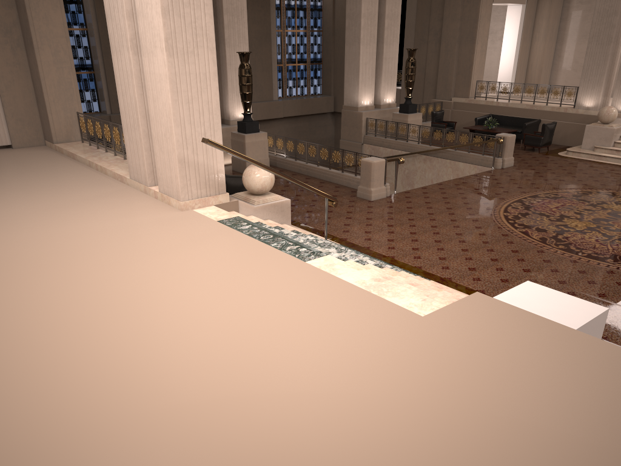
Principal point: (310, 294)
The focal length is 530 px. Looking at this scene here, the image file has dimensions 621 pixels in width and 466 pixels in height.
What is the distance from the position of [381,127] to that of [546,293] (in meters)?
13.6

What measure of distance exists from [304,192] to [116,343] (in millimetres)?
8249

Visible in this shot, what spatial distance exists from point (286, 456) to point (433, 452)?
0.82 metres

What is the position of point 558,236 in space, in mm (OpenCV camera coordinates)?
(4260, -995, 9165)

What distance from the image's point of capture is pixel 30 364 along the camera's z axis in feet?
12.5

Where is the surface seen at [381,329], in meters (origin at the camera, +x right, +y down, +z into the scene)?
(0.56, 0.28, 4.26)

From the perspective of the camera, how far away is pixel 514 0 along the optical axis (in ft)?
66.0

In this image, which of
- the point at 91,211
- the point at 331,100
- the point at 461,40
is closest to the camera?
the point at 91,211

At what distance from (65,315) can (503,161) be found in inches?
485

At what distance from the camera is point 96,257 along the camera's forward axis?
568 centimetres

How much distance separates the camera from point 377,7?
16.2 meters

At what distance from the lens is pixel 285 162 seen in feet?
45.4

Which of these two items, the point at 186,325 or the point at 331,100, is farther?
the point at 331,100

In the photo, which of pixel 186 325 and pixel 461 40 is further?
pixel 461 40

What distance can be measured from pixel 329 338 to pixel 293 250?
1927 mm

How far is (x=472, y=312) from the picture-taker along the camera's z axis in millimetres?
4524

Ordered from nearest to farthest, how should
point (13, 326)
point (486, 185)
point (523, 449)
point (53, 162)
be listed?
point (523, 449) → point (13, 326) → point (53, 162) → point (486, 185)

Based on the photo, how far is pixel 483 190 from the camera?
11884 millimetres

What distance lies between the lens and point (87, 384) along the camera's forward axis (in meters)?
3.59

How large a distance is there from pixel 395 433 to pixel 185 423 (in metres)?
1.26

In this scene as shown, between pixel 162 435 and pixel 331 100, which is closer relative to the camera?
pixel 162 435

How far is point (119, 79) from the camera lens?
765 cm

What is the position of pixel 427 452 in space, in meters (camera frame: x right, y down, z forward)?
(0.65, 0.89, 2.99)
